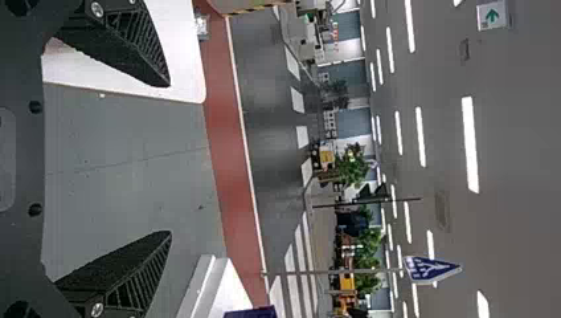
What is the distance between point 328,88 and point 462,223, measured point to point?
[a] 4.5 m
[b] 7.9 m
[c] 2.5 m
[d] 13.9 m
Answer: [b]
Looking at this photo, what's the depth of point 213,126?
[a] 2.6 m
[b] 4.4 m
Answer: [a]
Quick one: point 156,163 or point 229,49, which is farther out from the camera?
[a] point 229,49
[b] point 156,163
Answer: [a]
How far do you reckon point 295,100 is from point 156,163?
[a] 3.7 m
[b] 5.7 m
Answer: [b]
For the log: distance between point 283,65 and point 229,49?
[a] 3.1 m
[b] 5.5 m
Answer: [a]
